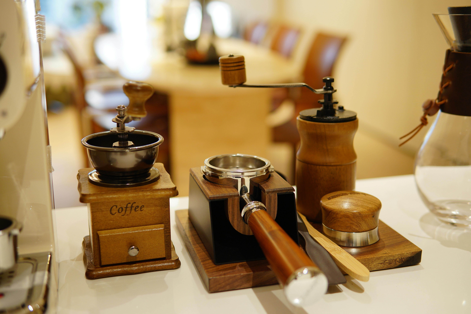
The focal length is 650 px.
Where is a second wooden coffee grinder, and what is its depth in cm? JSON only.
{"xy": [316, 141], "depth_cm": 66.8}
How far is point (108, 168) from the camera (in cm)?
58.2
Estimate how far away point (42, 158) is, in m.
0.543
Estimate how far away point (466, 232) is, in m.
0.695
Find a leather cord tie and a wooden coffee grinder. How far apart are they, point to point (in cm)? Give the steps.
Leather cord tie: at (429, 108), depth ≈ 70.0 cm
Wooden coffee grinder: at (126, 196), depth ≈ 58.0 cm
Difference across the image ≈ 32.0 cm
Depth difference = 70.0 - 58.0 = 12.0 cm
Straight-line distance = √(difference across the image² + depth difference²) = √(32.0² + 12.0²) = 34.2 cm
